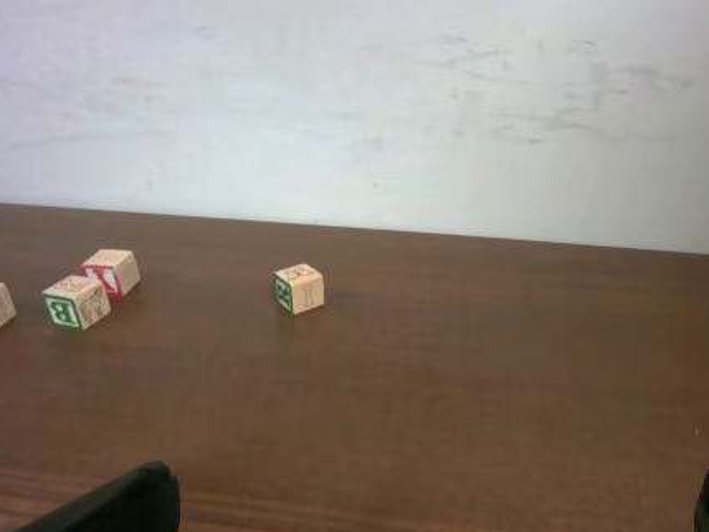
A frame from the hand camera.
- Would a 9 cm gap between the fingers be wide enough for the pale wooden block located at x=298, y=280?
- yes
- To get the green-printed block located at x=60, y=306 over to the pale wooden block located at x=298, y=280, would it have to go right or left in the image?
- right
